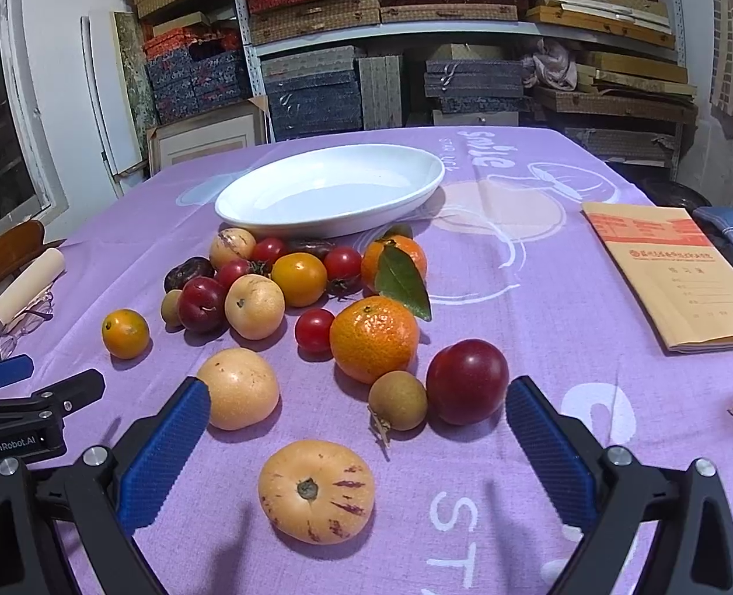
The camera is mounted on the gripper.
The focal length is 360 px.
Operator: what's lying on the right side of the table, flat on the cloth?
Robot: a tan paper envelope or booklet with red print
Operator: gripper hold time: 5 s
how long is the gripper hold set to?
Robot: 5 s
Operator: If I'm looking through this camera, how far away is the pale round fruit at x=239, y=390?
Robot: The pale round fruit at x=239, y=390 lies at roughly 16.4 centimeters from the camera.
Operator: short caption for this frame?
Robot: Robot gripper facing assorted fruit on a table
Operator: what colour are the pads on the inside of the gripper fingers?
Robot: blue
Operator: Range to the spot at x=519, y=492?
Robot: The distance between the lens and the spot at x=519, y=492 is 13.4 centimeters.
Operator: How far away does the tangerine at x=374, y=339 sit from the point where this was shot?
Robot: The picture puts the tangerine at x=374, y=339 at a depth of 17.6 centimeters.
